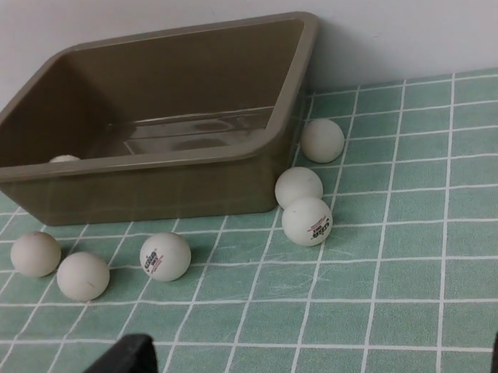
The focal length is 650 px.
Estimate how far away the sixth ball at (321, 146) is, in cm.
59.2
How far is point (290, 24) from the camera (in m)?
0.64
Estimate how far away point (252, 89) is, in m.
0.70
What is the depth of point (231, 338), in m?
0.48
